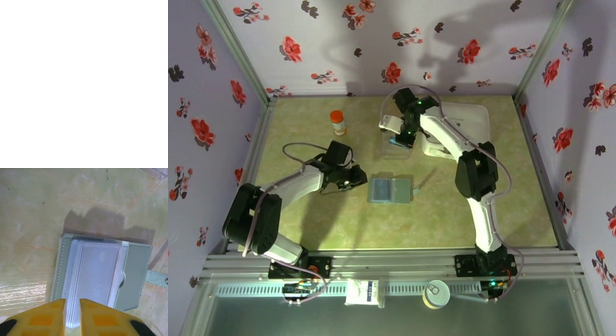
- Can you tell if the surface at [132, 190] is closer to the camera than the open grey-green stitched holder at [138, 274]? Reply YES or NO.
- YES.
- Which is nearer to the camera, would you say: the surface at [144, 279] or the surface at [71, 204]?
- The surface at [71, 204].
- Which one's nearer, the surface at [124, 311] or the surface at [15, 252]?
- The surface at [15, 252].
